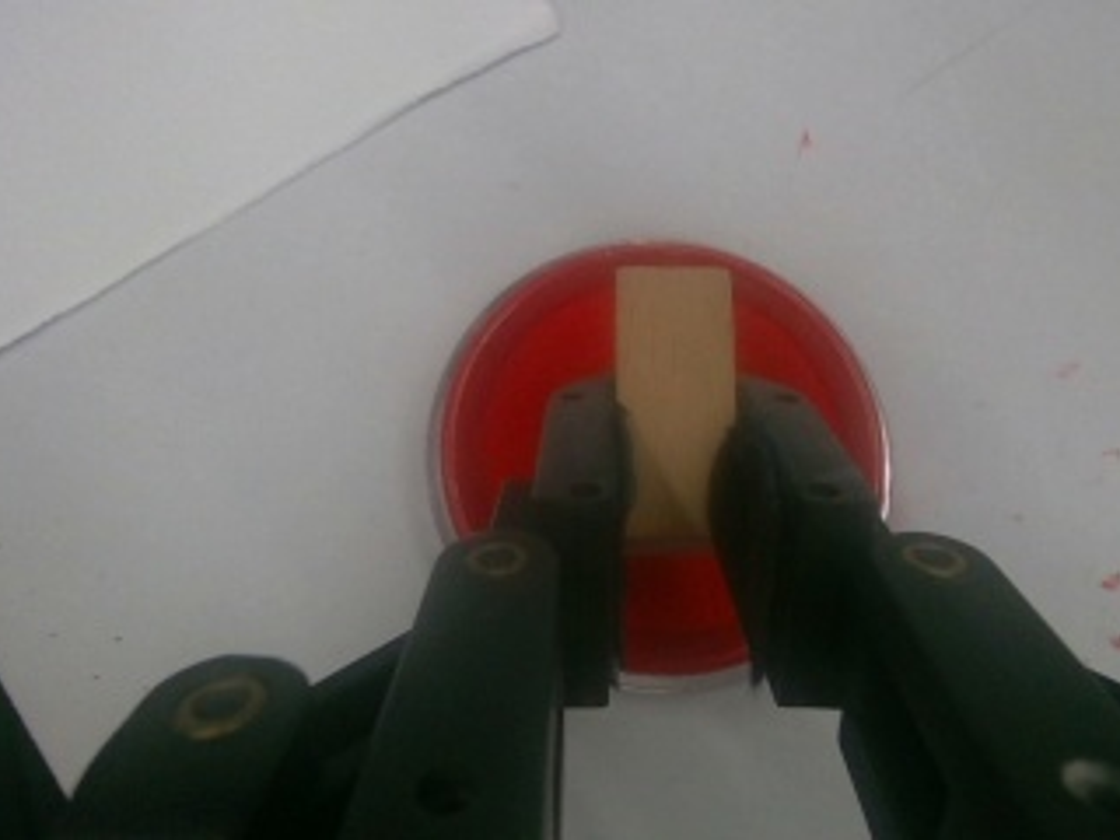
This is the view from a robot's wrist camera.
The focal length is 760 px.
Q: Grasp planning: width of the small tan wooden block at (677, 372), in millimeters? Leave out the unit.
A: 14
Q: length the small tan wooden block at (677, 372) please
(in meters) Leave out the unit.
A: 0.035
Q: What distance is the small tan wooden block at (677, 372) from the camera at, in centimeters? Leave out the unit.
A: 9.6
